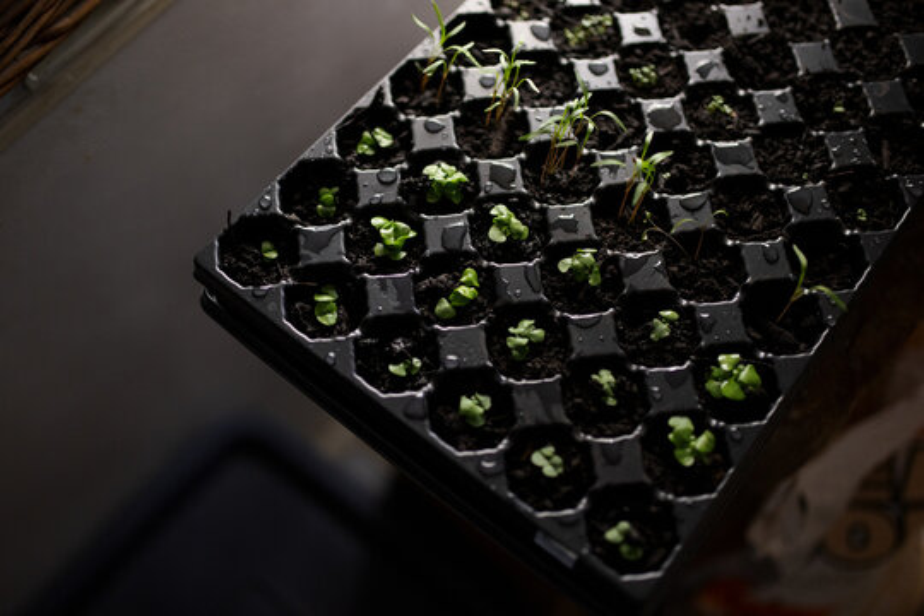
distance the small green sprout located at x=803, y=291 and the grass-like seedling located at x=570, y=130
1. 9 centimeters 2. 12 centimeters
2.
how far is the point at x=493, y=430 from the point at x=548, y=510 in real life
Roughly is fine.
4 centimeters
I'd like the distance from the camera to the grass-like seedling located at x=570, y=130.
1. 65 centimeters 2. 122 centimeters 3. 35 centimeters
1.
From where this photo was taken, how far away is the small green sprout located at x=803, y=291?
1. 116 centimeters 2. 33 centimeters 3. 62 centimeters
3.
